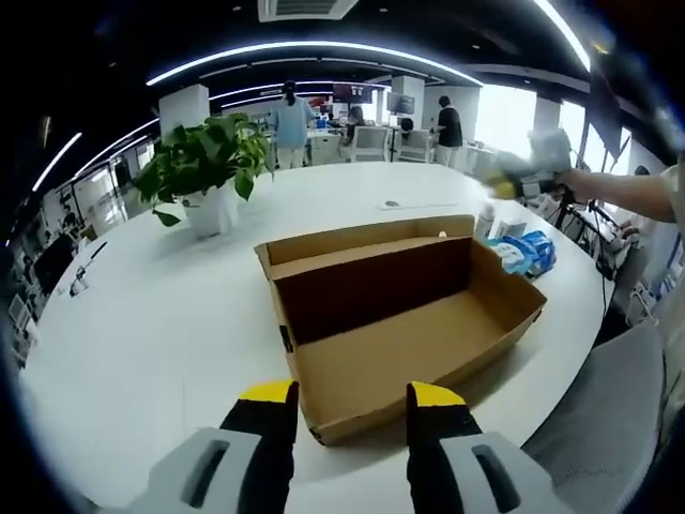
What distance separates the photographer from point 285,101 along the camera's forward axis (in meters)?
1.891

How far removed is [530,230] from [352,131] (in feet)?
7.977

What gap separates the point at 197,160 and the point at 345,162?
8.883 feet

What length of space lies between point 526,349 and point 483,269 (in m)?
0.142

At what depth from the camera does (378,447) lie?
17.4cm

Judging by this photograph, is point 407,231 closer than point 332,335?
No

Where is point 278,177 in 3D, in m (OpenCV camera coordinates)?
(-0.312, -0.427, 0.843)

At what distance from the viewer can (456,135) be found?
275.5cm

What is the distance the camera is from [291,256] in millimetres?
369

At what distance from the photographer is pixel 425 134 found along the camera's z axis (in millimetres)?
2651

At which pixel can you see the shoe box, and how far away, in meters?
[412,343], 0.268 meters

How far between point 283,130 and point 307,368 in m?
2.717

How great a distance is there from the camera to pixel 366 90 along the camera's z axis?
2391mm

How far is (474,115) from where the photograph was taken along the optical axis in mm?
3610

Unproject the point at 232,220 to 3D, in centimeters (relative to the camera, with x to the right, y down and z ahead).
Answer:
(-30.8, -15.1, 50.5)

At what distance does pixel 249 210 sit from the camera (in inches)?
22.96

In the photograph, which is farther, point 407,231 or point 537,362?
point 407,231

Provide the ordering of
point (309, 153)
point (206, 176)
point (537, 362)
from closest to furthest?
point (537, 362) → point (206, 176) → point (309, 153)
